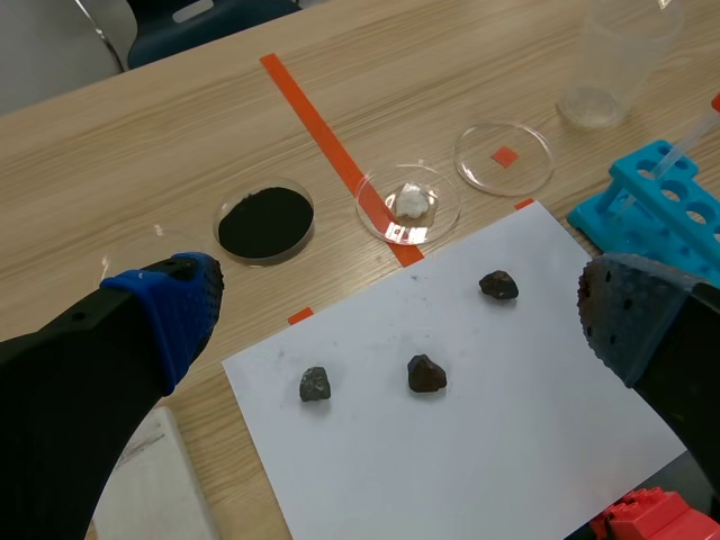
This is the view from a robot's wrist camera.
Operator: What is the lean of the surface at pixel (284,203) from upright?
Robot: 86 deg
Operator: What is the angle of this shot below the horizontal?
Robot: 59 deg
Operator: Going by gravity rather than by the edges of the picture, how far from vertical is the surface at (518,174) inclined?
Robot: 90 deg
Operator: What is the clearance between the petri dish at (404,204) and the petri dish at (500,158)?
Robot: 1.6 cm
